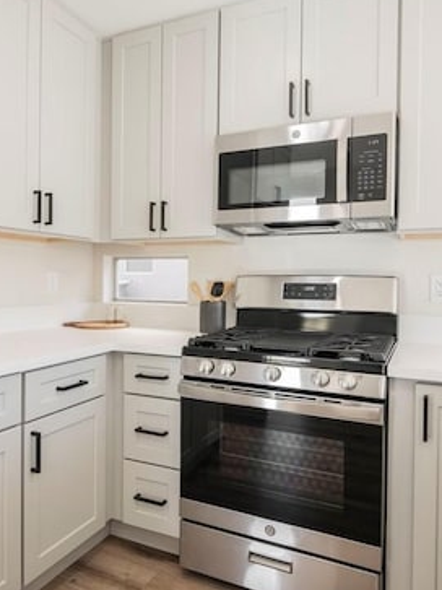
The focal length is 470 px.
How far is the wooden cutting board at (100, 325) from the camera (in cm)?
253.9
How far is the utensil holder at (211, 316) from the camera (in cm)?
227.1
